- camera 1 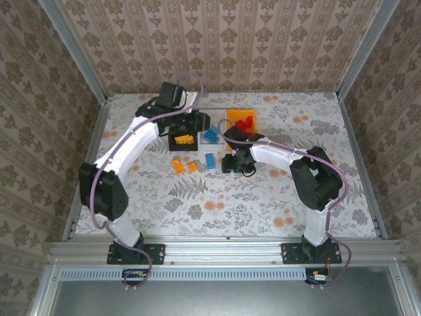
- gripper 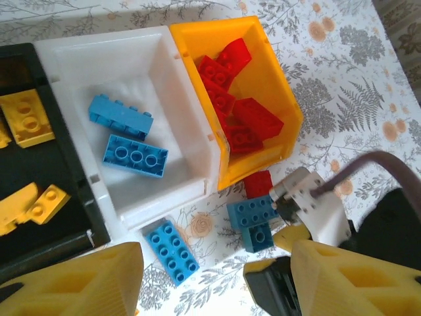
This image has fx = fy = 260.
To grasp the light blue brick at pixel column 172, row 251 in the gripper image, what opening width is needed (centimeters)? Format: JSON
{"answer_cm": 3.1}
